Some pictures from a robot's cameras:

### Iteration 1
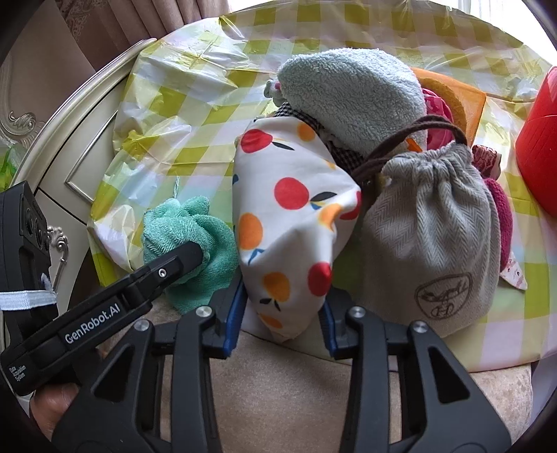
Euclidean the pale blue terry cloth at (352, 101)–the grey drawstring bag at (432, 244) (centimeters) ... 9.0
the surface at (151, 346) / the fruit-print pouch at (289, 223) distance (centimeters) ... 7.2
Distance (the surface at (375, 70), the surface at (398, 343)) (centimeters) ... 14.0

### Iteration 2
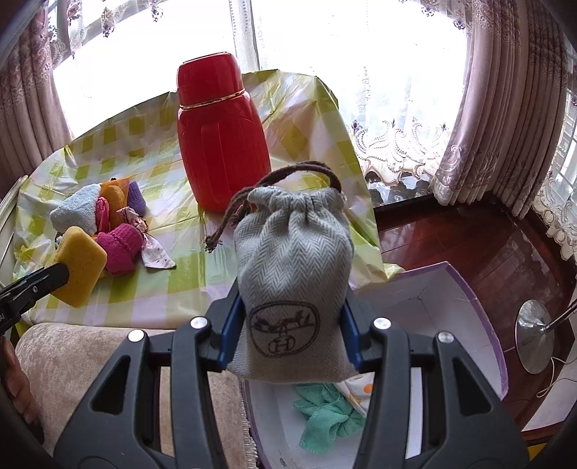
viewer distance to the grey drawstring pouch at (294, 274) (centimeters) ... 8.8
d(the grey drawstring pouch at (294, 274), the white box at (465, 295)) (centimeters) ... 30.6
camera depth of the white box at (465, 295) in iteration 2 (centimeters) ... 23.9

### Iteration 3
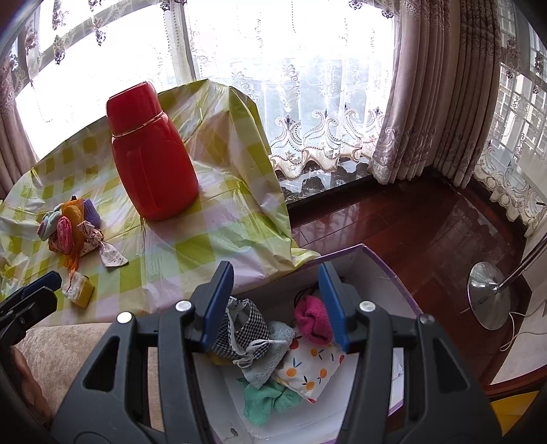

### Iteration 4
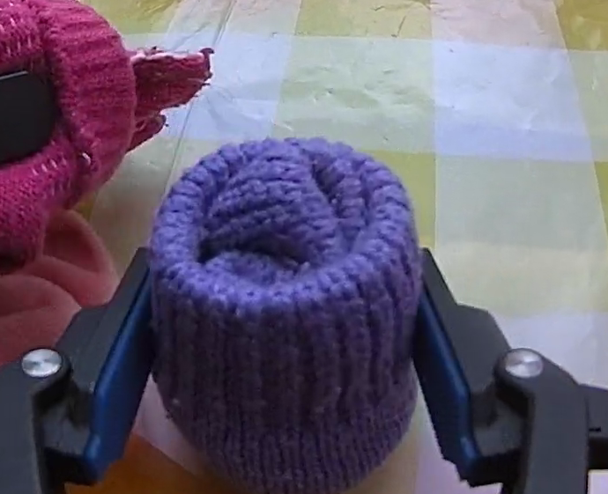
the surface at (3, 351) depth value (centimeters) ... 12.7
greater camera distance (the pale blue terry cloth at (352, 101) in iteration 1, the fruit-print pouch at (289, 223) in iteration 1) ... pale blue terry cloth
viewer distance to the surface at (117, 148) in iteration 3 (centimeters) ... 24.5
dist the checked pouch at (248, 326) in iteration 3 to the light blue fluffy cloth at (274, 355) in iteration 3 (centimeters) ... 5.8
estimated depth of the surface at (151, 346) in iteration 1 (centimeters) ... 5.7
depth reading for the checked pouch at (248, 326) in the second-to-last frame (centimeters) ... 23.2
